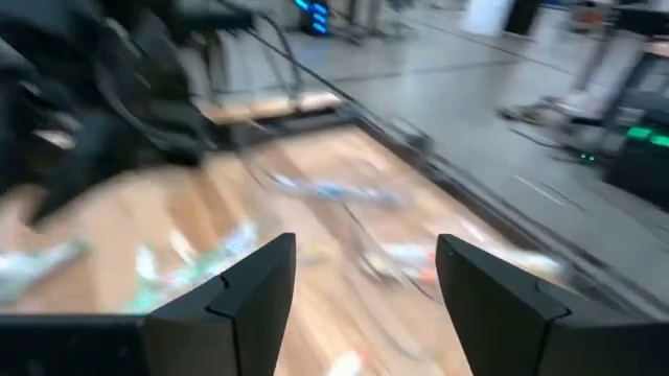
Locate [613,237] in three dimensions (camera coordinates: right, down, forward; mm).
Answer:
(1638, 283, 1983)

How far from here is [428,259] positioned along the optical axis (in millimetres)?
434

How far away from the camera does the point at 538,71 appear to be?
456.8cm

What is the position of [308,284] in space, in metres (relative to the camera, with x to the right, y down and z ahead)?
(-0.029, 0.109, 0.389)

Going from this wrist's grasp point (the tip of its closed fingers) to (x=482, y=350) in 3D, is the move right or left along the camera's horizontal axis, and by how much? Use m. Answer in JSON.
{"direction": "right", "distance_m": 0.024}

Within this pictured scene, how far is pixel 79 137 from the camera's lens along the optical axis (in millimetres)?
220

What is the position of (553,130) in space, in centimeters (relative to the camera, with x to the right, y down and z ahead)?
(204.5, -55.6, 315.5)

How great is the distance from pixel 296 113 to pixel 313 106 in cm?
6.0

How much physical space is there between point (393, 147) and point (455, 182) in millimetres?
143

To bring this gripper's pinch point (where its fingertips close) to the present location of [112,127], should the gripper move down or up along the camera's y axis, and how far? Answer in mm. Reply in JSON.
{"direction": "up", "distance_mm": 60}

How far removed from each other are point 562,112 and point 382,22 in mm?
3267

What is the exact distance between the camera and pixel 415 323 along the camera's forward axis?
14.29 inches

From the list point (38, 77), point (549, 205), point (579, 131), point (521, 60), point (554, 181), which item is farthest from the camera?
point (521, 60)

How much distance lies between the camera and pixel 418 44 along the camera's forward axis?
506.2 centimetres

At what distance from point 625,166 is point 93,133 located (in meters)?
3.131

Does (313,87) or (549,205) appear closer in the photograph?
(549,205)

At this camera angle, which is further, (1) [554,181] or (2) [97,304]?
(1) [554,181]

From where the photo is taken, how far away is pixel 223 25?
0.944 metres

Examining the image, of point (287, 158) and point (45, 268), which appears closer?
point (45, 268)

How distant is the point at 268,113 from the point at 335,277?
42.8 cm

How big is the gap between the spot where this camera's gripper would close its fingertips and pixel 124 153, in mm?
214

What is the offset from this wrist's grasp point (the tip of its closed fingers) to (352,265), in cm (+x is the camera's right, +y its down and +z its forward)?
(1.2, 7.5, 31.0)

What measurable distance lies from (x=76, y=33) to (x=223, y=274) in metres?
0.215

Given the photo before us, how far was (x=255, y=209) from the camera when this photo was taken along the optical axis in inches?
19.01

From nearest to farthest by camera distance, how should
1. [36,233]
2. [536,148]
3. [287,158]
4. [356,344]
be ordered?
[356,344] < [36,233] < [287,158] < [536,148]

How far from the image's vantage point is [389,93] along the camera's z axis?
136.10 inches

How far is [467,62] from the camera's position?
15.227 ft
